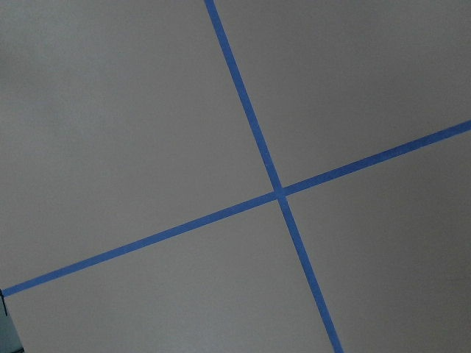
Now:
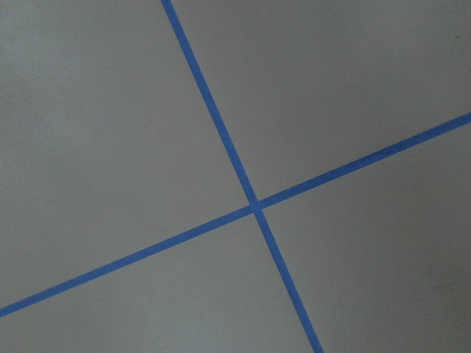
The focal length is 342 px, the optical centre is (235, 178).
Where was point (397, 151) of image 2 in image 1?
[422, 146]
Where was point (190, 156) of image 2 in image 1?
[219, 141]
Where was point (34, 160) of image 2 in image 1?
[70, 138]
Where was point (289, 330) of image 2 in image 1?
[305, 314]
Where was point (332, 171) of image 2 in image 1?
[356, 163]
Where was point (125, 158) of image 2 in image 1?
[157, 140]
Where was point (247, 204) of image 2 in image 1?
[272, 190]
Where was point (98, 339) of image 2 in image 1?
[120, 312]
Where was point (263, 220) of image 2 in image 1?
[286, 206]
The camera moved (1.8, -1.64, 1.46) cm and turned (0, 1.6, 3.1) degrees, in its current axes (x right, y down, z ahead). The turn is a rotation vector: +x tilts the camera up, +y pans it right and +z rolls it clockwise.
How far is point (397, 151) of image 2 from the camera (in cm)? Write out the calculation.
Same point in image 1: (422, 146)
Lens distortion: small
Corrected for the turn = (422, 146) rotated by (0, -1.6, -3.1) degrees = (408, 137)
Disparity in y = 137 - 151 = -14 px
Pixels from centre = 137 - 178 = -41 px
Depth = (focal length × move down - pixels from centre × move ahead) / disparity = (342 × (-1.64) - (-41) × 1.46) / (-14) = (-560.88 - (-59.86)) / (-14) = -501.02 / (-14) = 35.8 cm
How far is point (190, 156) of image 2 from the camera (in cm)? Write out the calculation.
Same point in image 1: (219, 141)
Lens distortion: small
Corrected for the turn = (219, 141) rotated by (0, -1.6, -3.1) degrees = (207, 142)
Disparity in x = 207 - 190 = 17 px
Pixels from centre = 207 - 235 = -28 px
Depth = (focal length × move right - pixels from centre × move ahead) / disparity = (342 × 1.8 - (-28) × 1.46) / 17 = (615.6 - (-40.88)) / 17 = 656.48 / 17 = 38.6 cm
